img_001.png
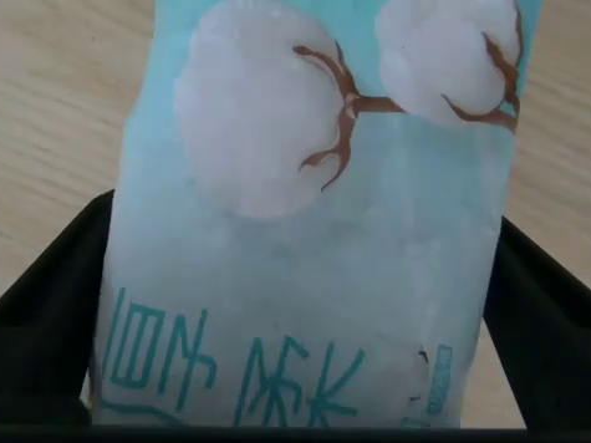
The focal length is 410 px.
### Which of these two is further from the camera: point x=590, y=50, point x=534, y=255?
Point x=590, y=50

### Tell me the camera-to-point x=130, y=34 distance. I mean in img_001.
0.139 m

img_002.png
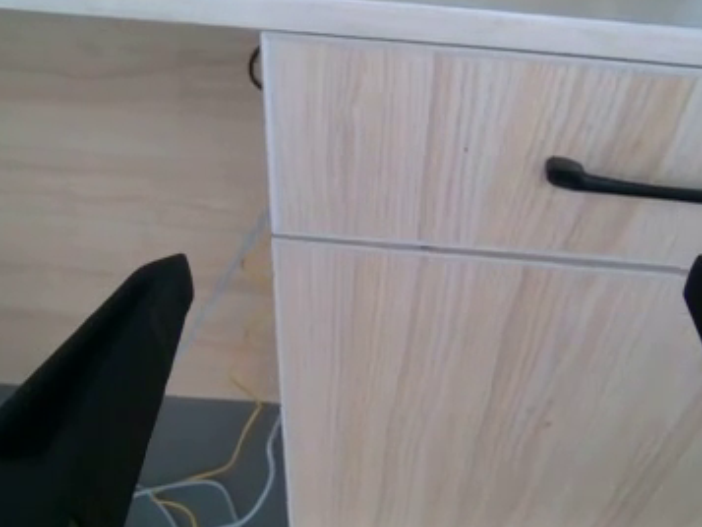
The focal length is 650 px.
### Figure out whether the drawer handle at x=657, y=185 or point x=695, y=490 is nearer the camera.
The drawer handle at x=657, y=185

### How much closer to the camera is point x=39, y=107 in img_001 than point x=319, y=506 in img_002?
0.479 m

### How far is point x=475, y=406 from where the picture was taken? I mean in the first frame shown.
0.147 m

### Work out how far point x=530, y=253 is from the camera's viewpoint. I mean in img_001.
0.098 m

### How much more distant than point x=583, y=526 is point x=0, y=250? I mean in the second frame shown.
0.510 m

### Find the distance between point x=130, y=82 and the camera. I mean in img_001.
0.138 m

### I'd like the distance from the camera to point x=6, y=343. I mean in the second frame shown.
1.254 m

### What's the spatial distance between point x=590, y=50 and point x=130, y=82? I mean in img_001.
0.163 m

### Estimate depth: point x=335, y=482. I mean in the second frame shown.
0.583 m

